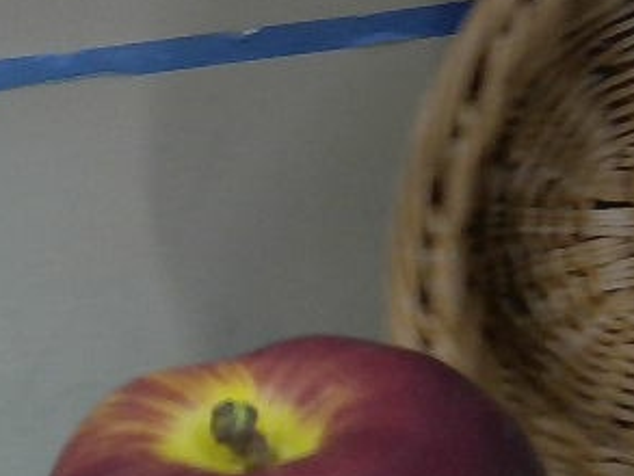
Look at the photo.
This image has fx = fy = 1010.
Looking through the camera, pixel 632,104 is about 12.5 inches away.
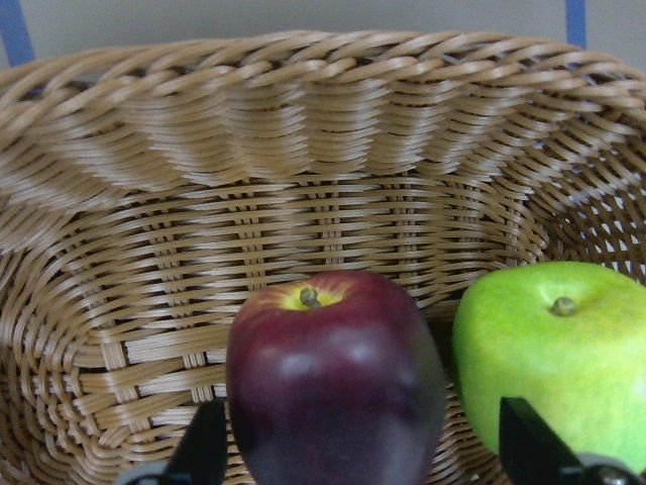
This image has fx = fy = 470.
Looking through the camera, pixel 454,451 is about 9.3 inches away.
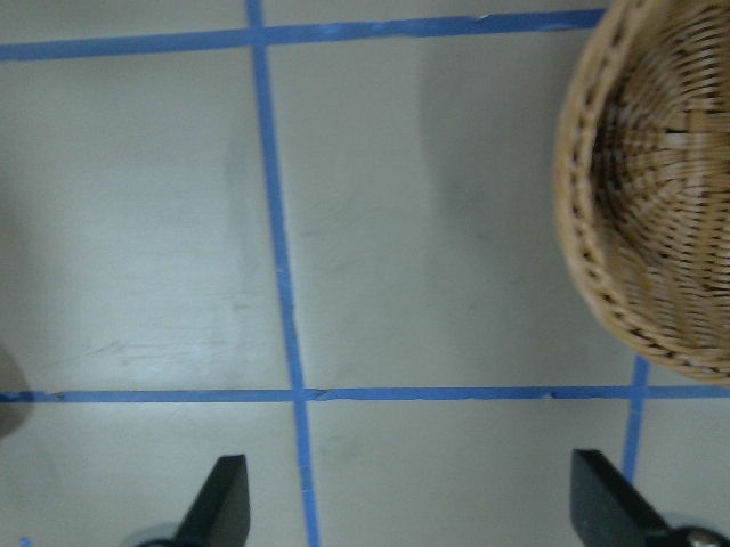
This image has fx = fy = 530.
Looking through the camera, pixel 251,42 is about 12.0 inches away.
